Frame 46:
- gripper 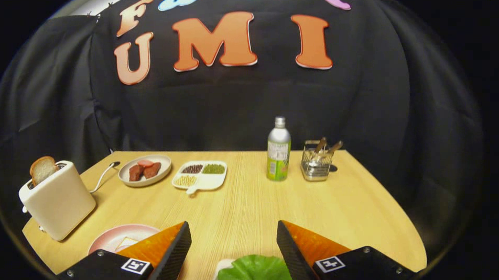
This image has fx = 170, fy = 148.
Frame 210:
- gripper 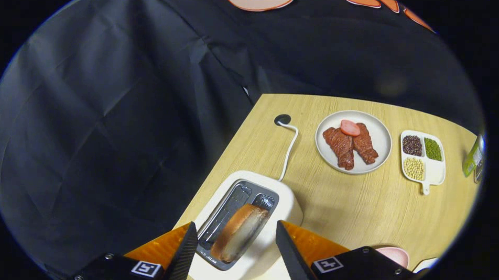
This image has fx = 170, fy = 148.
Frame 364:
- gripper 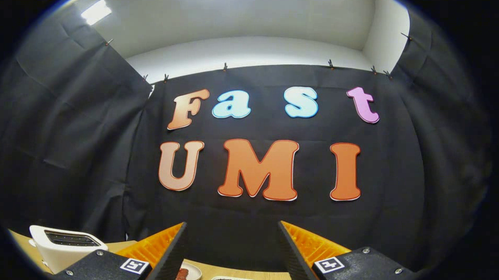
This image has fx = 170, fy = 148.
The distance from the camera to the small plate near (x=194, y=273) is 396 millimetres.
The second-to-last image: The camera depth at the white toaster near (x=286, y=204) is 198 millimetres.
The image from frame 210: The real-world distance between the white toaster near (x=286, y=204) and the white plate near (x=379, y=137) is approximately 344 millimetres.
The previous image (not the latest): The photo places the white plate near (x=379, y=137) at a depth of 351 millimetres.
